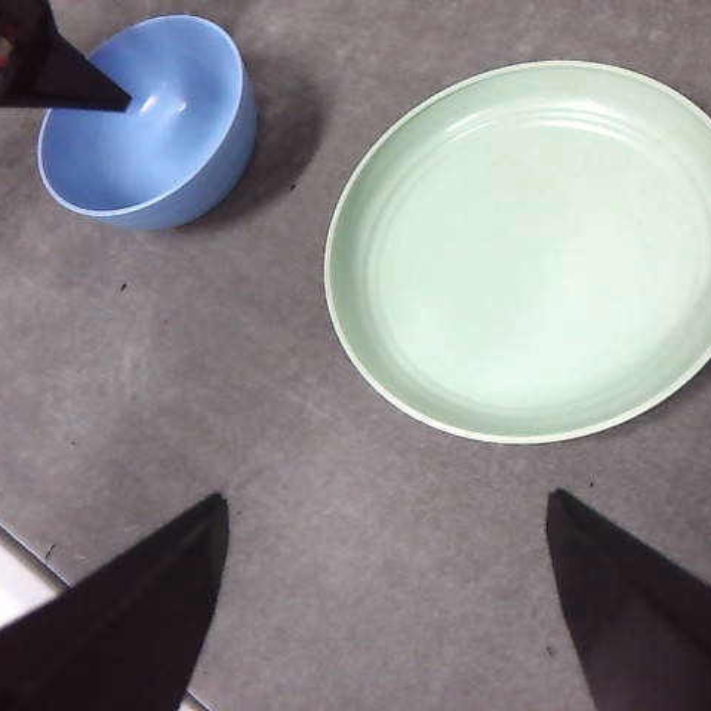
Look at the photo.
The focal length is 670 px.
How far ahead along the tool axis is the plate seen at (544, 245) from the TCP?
The plate seen at (544, 245) is 23.2 cm ahead.

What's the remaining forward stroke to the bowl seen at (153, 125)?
Roughly 35.9 cm ahead of the tips.

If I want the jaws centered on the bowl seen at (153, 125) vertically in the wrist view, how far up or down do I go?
5.3 cm up.

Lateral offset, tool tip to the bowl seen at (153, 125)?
My estimate is 15.1 cm left.

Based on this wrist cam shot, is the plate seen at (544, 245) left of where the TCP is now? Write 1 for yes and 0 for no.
0

